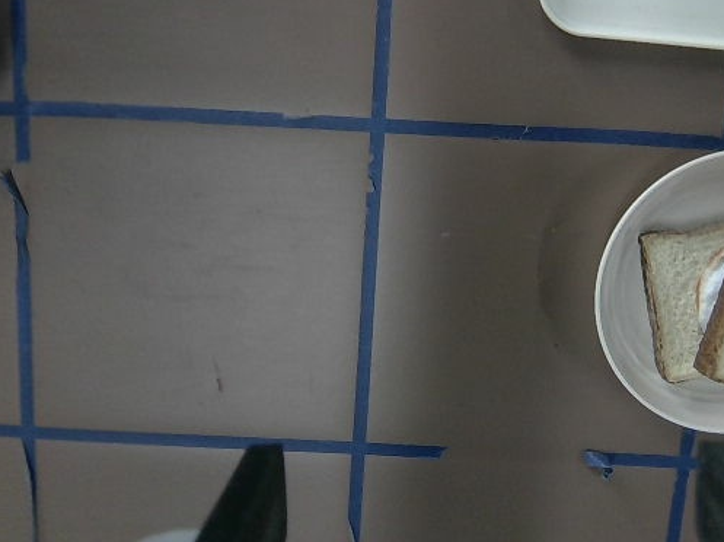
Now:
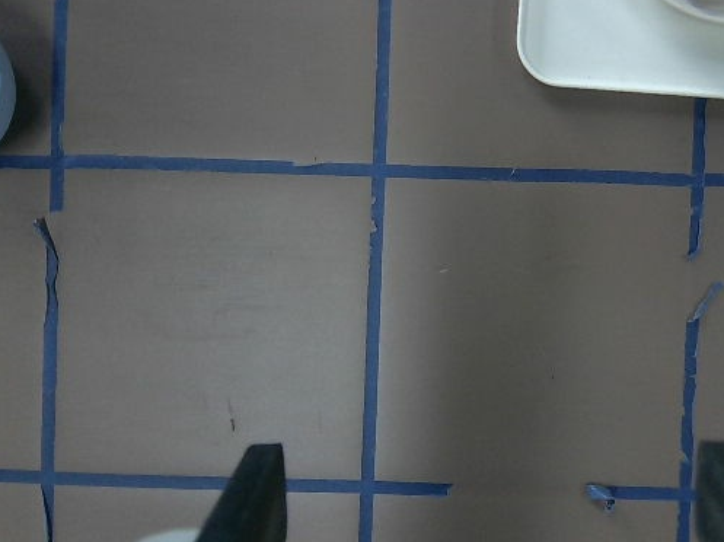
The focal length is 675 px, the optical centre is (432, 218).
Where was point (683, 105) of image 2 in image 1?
[719, 60]
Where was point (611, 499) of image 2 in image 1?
[608, 467]
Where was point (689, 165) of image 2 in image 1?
[721, 127]
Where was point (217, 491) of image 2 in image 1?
[207, 450]
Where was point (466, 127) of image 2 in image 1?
[476, 79]
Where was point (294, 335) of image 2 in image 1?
[285, 298]
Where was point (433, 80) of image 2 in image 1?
[440, 24]
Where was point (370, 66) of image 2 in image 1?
[370, 5]
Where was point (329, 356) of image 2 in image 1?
[322, 320]
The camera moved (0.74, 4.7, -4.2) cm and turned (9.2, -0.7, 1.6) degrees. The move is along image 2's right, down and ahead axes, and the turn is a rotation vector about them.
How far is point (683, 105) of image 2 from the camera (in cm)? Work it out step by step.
In image 1: (719, 60)
Lens distortion: small
Corrected for the turn = (719, 60) rotated by (-9.2, 0.7, -1.6) degrees = (719, 163)
Shift in y = 163 - 105 = 58 px
Pixels from centre = 163 - 218 = -55 px
Depth = (focal length × move down - pixels from centre × move ahead) / shift = (675 × 4.7 - (-55) × (-4.2)) / 58 = (3172.5 - 231) / 58 = 2941.5 / 58 = 50.7 cm
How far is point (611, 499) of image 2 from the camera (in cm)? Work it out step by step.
In image 1: (608, 467)
Lens distortion: small
Corrected for the turn = (608, 467) rotated by (-9.2, 0.7, -1.6) degrees = (640, 594)
Shift in y = 594 - 499 = 95 px
Pixels from centre = 594 - 218 = 376 px
Depth = (focal length × move down - pixels from centre × move ahead) / shift = (675 × 4.7 - 376 × (-4.2)) / 95 = (3172.5 - (-1579.2)) / 95 = 4751.7 / 95 = 50.0 cm
